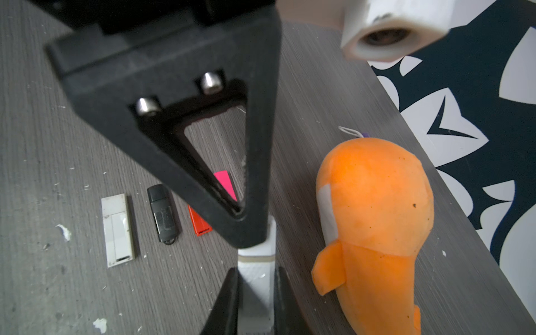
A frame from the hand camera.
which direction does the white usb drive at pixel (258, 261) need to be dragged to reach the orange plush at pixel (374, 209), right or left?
right
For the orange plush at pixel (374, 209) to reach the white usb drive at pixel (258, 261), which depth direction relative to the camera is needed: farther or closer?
closer
